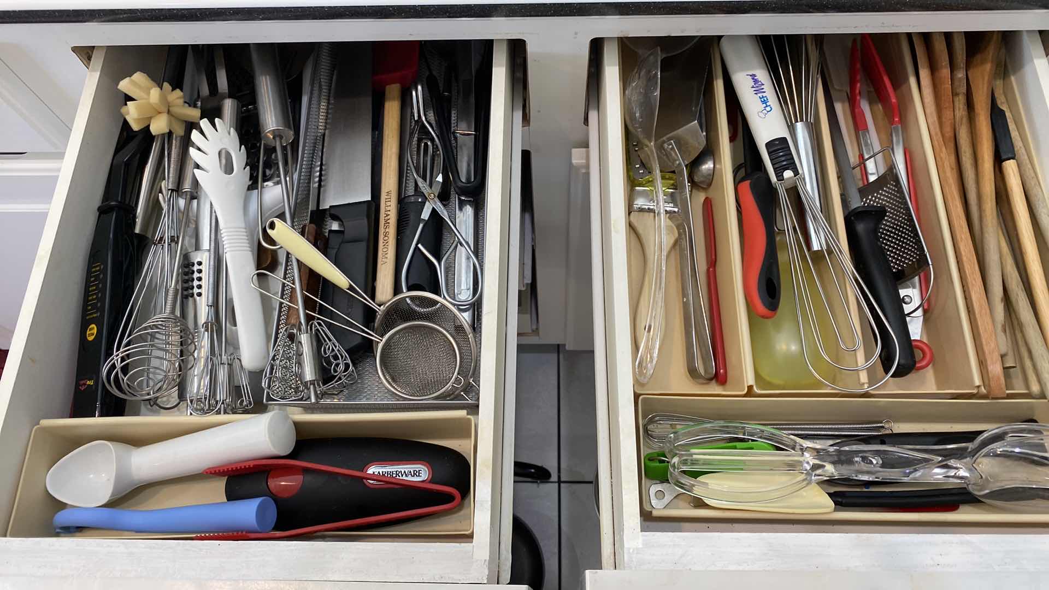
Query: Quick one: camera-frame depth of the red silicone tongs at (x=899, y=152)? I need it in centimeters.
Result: 68.1
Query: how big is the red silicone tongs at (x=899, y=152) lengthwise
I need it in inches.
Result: 12.1
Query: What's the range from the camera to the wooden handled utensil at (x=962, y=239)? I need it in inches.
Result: 24.4
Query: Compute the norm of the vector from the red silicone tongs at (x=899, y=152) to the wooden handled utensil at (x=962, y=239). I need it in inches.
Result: 4.1
